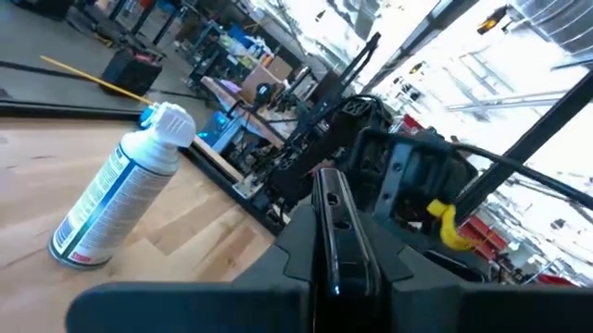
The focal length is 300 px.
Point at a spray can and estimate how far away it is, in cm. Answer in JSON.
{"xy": [139, 169], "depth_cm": 30.8}
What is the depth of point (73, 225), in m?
0.329
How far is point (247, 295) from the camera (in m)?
0.035
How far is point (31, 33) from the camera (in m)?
2.352
